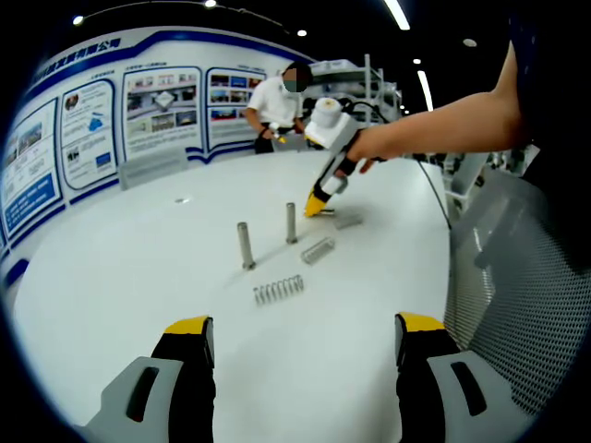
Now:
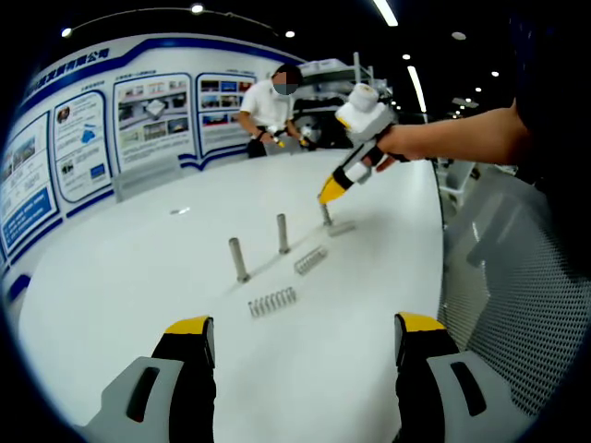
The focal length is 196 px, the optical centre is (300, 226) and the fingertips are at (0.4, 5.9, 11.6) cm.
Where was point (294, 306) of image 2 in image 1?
[299, 296]
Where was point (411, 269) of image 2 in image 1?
[417, 265]
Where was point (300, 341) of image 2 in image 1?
[306, 331]
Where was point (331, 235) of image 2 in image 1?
[338, 228]
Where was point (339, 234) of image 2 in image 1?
[346, 227]
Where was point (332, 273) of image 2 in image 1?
[339, 266]
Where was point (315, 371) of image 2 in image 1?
[320, 363]
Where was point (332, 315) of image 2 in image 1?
[339, 306]
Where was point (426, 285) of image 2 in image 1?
[432, 281]
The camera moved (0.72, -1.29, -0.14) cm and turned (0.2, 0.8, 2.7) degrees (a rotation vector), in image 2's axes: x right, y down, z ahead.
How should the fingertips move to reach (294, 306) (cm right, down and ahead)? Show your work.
Same point in image 1: (299, 296)
Lens distortion: too large to triangulate
Estimated depth ≈ 19.5 cm
Right of the camera ≈ -0.7 cm
Down from the camera ≈ 8.5 cm
Offset = (right, down, depth) − fingertips = (-0.7, 8.5, 19.5) − (0.4, 5.9, 11.6) = (-1.1, 2.6, 7.9) cm
Would closing now pinch that exact spot? no
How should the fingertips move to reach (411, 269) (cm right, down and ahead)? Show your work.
Same point in image 1: (417, 265)
Lens distortion: too large to triangulate
Estimated depth ≈ 23.0 cm
Right of the camera ≈ 14.9 cm
Down from the camera ≈ 5.8 cm
Offset = (right, down, depth) − fingertips = (14.9, 5.8, 23.0) − (0.4, 5.9, 11.6) = (14.5, -0.1, 11.4) cm
Would closing now pinch that exact spot? no
